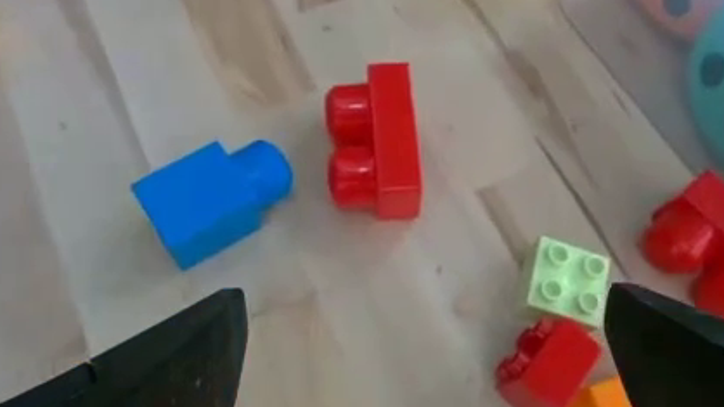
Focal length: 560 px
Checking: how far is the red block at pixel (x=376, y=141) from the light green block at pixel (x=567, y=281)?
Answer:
9.8 centimeters
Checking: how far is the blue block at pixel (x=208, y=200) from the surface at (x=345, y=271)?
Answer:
6.5 centimeters
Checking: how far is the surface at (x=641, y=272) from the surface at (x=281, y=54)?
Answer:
20.4 centimeters
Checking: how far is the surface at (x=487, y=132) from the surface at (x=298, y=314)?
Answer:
12.8 centimeters
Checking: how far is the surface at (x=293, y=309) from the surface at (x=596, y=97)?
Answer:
19.1 centimeters
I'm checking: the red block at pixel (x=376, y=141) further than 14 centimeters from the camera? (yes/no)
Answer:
yes
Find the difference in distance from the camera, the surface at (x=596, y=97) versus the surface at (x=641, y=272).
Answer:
3.9 centimeters
